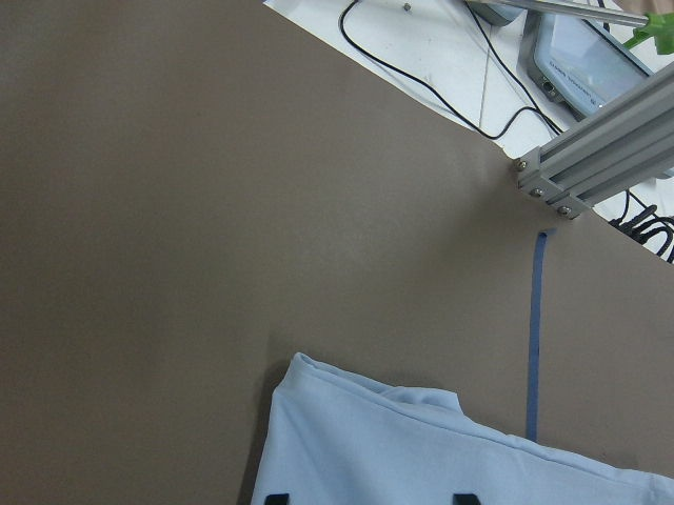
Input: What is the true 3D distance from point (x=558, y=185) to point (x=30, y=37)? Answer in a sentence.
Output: Between point (x=558, y=185) and point (x=30, y=37), the distance is 0.374 m.
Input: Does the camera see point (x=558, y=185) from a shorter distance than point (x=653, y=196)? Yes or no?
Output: Yes
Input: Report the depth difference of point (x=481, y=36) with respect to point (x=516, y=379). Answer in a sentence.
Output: Behind point (x=516, y=379), at a greater camera distance, sits point (x=481, y=36), by 0.331 m.
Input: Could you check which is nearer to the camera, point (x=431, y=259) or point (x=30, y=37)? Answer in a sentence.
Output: Looking at point (x=431, y=259) and point (x=30, y=37), the camera sits closer to point (x=30, y=37).
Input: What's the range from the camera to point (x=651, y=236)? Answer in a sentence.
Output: The estimated depth of point (x=651, y=236) from the camera is 0.567 m.
